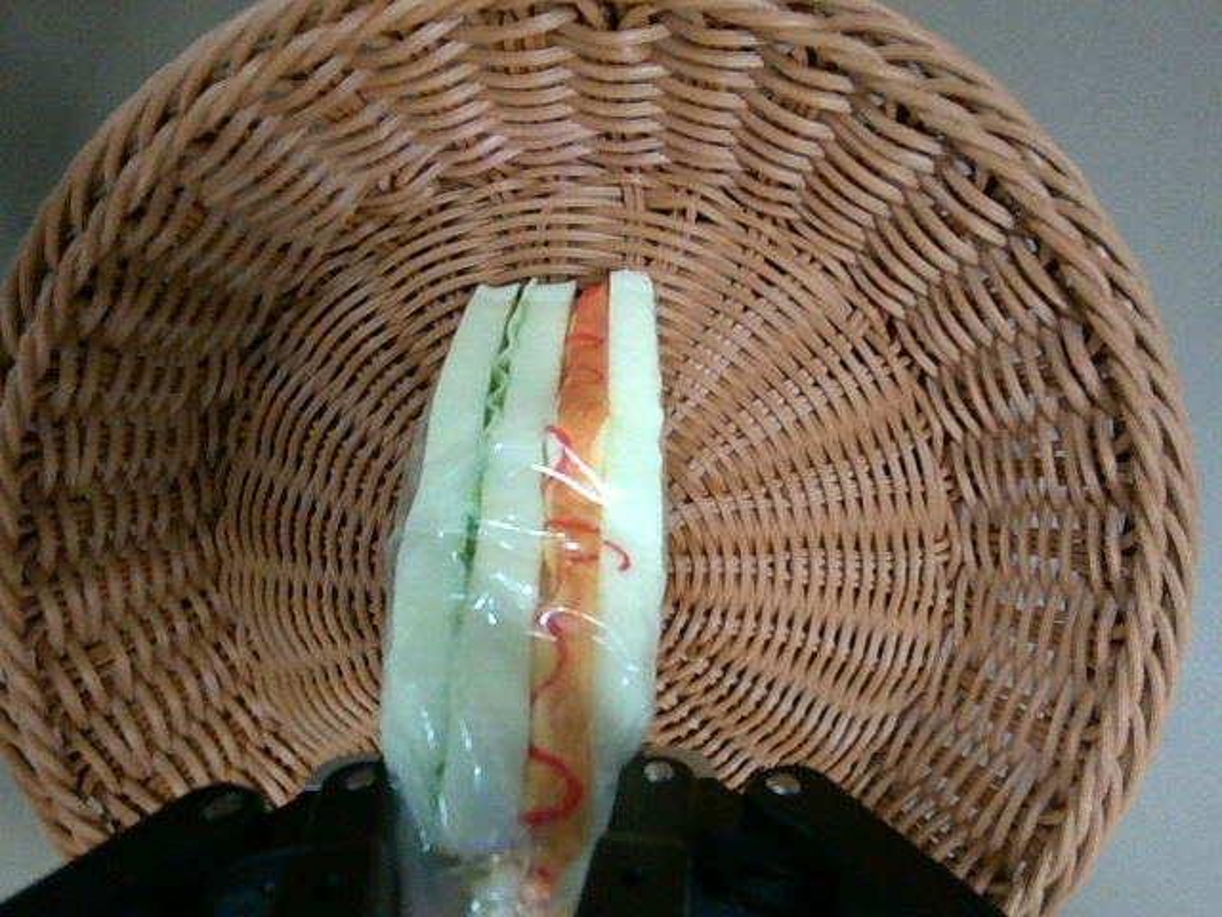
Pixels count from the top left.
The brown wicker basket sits 210mm from the camera.
